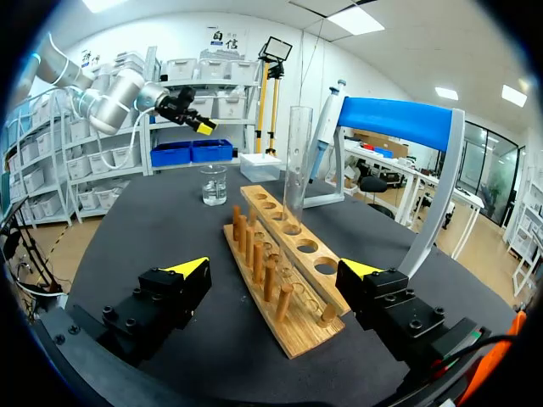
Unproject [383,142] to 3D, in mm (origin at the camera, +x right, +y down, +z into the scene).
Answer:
(1911, -992, 2648)

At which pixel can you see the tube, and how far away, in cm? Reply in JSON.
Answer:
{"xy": [296, 156], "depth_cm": 16.0}

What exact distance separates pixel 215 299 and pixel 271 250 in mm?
113

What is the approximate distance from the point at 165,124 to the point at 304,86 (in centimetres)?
206.5

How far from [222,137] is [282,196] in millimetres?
2003

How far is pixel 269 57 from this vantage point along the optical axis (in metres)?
1.33

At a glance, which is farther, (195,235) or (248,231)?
(195,235)

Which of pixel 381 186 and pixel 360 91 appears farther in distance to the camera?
pixel 360 91

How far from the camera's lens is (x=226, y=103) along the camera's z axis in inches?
59.25

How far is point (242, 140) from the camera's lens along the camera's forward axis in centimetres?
229.4

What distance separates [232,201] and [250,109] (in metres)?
1.99

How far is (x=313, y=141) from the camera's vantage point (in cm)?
37.9

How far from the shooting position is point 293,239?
176 mm

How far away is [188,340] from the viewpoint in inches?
4.98

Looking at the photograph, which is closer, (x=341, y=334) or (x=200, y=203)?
(x=341, y=334)

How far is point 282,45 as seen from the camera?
4.145 ft

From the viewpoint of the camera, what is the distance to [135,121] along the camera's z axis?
4.234ft

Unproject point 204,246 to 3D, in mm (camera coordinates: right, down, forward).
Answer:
(-119, 81, 275)
